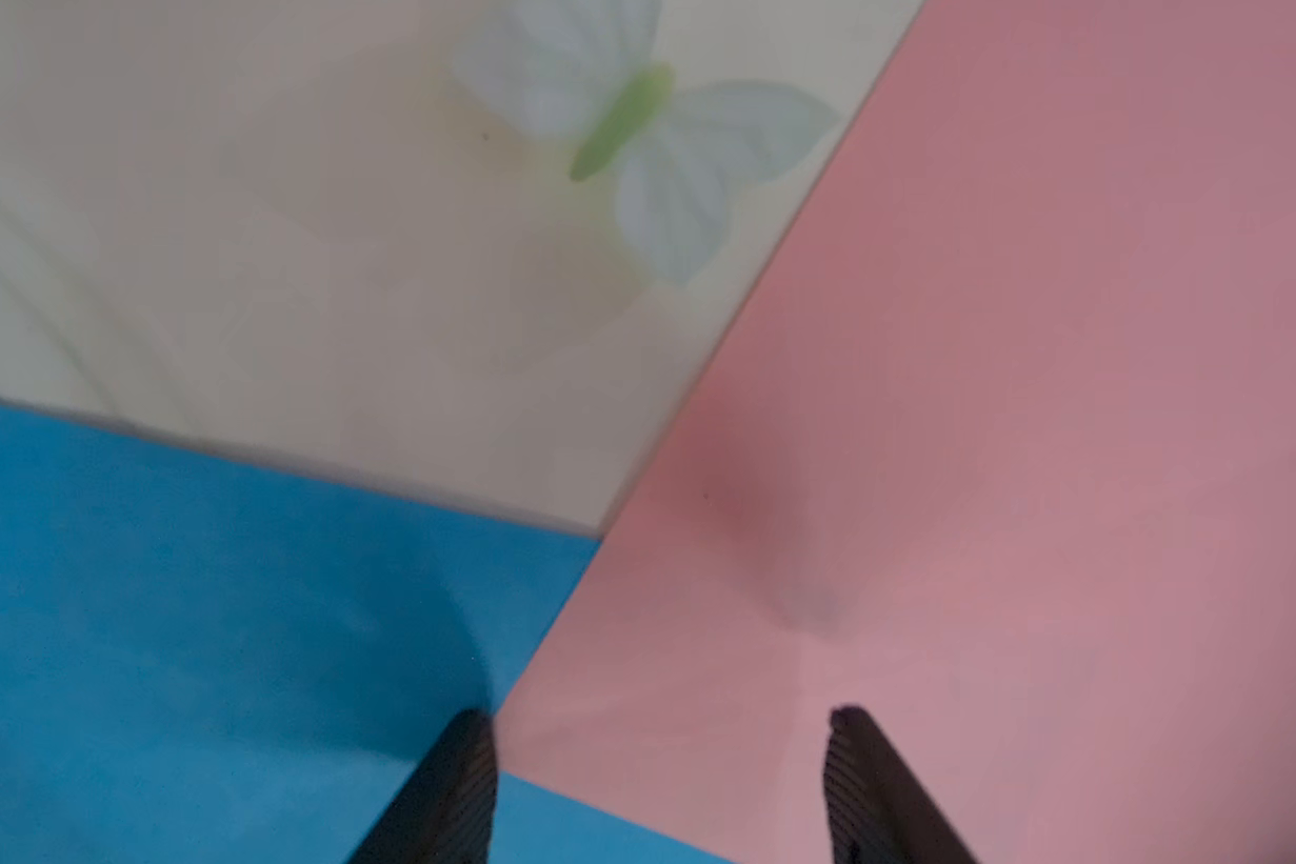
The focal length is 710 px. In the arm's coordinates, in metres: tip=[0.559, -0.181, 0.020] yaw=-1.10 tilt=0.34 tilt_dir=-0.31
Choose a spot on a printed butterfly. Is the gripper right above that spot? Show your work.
Printed butterfly: pixel (560, 62)
Going straight down, the gripper lands at: (654, 697)
Error right in the picture ≈ -0.010 m
Error up in the picture ≈ 0.084 m
Picture right, in the arm's axes = (cos(yaw), sin(yaw)) = (cos(-1.10), sin(-1.10)) = (0.454, -0.891)
Picture up, in the arm's axes = (-sin(yaw), cos(yaw)) = (0.891, 0.454)
Move = error right · picture right + error up · picture up = -0.010 · (0.454, -0.891) + 0.084 · (0.891, 0.454) = (0.070, 0.047) m
Goal = tip + move = (0.559, -0.181) + (0.070, 0.047) = (0.629, -0.134) m
Length of the move = √(0.070² + 0.047²) = 0.084 m
Lined up (within 0.02 m)? 0.084 ≥ 0.02, so no
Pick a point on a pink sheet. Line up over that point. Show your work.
Pink sheet: pixel (1213, 325)
Going straight down, the gripper lands at: (654, 697)
Error right in the picture ≈ 0.097 m
Error up in the picture ≈ 0.047 m
Picture right, in the arm's axes = (cos(yaw), sin(yaw)) = (cos(-1.10), sin(-1.10)) = (0.454, -0.891)
Picture up, in the arm's axes = (-sin(yaw), cos(yaw)) = (0.891, 0.454)
Move = error right · picture right + error up · picture up = 0.097 · (0.454, -0.891) + 0.047 · (0.891, 0.454) = (0.086, -0.065) m
Goal = tip + move = (0.559, -0.181) + (0.086, -0.065) = (0.645, -0.246) m
Length of the move = √(0.086² + (-0.065)²) = 0.108 m
Already lined up (within 0.02 m)? 0.108 ≥ 0.02, so no
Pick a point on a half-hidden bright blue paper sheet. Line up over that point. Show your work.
Half-hidden bright blue paper sheet: pixel (76, 676)
Going straight down, the gripper lands at: (654, 697)
Error right in the picture ≈ -0.070 m
Error up in the picture ≈ 0.017 m
Picture right, in the arm's axes = (cos(yaw), sin(yaw)) = (cos(-1.10), sin(-1.10)) = (0.454, -0.891)
Picture up, in the arm's axes = (-sin(yaw), cos(yaw)) = (0.891, 0.454)
Move = error right · picture right + error up · picture up = -0.070 · (0.454, -0.891) + 0.017 · (0.891, 0.454) = (-0.017, 0.070) m
Goal = tip + move = (0.559, -0.181) + (-0.017, 0.070) = (0.542, -0.111) m
Length of the move = √((-0.017)² + 0.070²) = 0.072 m
Already lined up (within 0.02 m)? 0.072 ≥ 0.02, so no
